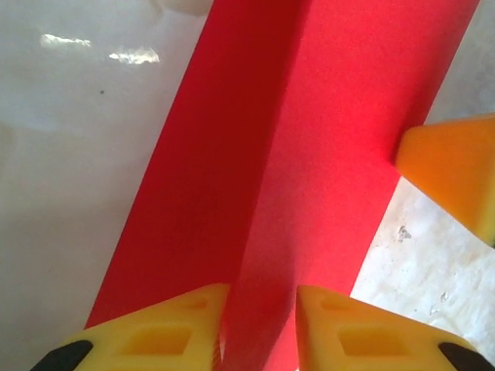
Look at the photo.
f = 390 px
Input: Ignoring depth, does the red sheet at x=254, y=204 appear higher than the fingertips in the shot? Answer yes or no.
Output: yes
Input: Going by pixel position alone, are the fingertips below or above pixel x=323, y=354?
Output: above
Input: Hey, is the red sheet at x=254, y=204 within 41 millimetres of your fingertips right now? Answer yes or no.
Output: yes
